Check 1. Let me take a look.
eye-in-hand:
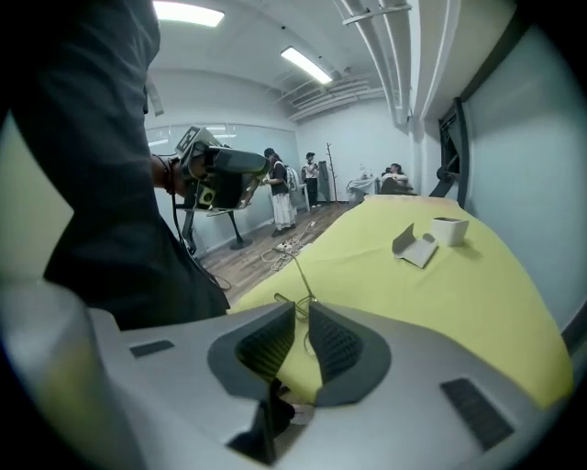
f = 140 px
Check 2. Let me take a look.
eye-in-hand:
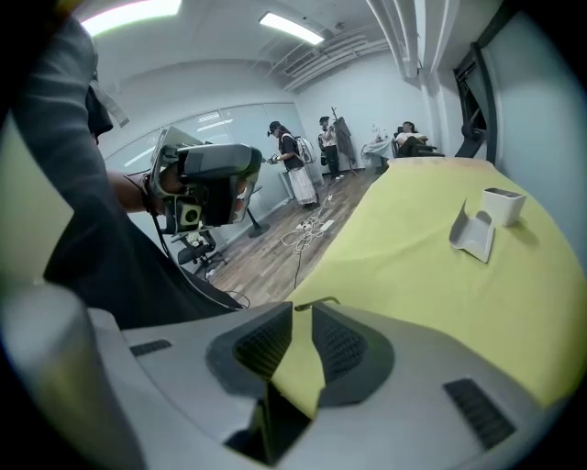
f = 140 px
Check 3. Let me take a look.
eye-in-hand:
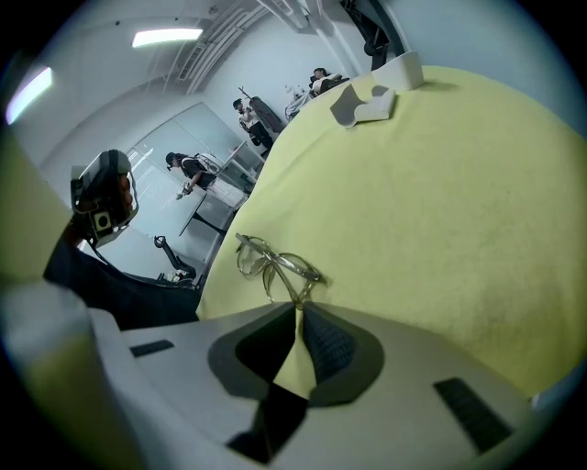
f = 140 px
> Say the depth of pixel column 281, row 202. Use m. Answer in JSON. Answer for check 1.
{"answer_m": 2.42}
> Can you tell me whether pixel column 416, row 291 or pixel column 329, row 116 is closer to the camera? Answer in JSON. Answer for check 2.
{"answer": "pixel column 416, row 291"}
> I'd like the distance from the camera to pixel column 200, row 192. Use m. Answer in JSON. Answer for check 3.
{"answer_m": 2.21}
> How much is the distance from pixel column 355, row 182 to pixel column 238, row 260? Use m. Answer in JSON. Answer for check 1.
{"answer_m": 3.01}
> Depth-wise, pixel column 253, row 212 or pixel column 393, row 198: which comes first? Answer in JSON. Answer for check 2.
{"answer": "pixel column 393, row 198"}
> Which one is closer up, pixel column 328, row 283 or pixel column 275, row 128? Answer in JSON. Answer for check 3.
{"answer": "pixel column 328, row 283"}
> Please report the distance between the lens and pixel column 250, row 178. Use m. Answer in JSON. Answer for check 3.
{"answer_m": 2.72}
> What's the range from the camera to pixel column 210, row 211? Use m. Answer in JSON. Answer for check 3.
{"answer_m": 2.31}
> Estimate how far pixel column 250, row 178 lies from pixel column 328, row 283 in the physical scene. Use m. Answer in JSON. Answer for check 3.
{"answer_m": 3.05}
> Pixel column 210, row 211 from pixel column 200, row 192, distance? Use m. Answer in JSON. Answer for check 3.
{"answer_m": 0.39}
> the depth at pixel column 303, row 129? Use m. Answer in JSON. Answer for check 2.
{"answer_m": 3.24}
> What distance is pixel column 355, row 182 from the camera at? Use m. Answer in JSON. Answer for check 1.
{"answer_m": 3.07}
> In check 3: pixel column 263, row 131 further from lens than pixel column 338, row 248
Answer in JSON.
{"answer": true}
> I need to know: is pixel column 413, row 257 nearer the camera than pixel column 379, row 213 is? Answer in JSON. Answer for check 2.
{"answer": true}
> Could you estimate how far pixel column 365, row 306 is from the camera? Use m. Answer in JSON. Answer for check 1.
{"answer_m": 0.24}
